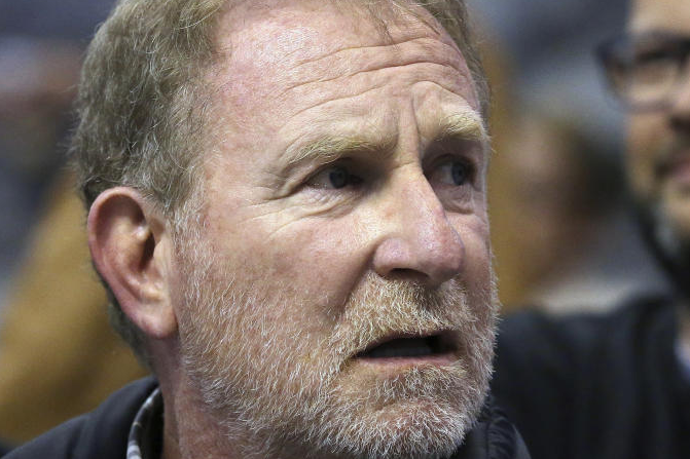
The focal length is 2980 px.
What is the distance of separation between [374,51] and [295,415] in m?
0.67

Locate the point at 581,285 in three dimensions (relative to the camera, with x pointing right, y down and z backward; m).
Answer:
(0.94, 0.23, -11.85)

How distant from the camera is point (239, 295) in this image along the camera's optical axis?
5097 mm

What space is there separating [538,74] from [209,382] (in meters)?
8.46

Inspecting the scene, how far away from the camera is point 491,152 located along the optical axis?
5.65 meters

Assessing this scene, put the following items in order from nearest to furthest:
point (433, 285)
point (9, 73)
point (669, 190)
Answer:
point (433, 285), point (669, 190), point (9, 73)

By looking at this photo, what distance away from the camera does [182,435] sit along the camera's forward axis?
5.46 meters

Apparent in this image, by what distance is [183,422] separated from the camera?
546cm

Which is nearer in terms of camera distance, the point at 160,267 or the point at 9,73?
the point at 160,267

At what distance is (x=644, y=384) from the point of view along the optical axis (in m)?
8.22

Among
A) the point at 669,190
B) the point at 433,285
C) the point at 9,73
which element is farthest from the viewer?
the point at 9,73

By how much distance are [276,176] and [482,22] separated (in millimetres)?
6029

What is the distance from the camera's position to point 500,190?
1013 centimetres

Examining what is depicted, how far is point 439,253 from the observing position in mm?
4859

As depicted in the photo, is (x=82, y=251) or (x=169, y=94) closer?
(x=169, y=94)

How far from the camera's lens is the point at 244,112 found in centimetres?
514

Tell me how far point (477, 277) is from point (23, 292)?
5210mm

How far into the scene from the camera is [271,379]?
16.5 ft

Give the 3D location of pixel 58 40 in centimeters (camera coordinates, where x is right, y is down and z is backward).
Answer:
(-113, -74, -1169)

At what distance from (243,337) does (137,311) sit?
0.40 metres

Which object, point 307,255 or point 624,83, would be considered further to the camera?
point 624,83

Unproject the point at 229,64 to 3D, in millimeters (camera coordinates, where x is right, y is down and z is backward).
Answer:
(-202, -290, -5206)

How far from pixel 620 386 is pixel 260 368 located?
3.23 meters
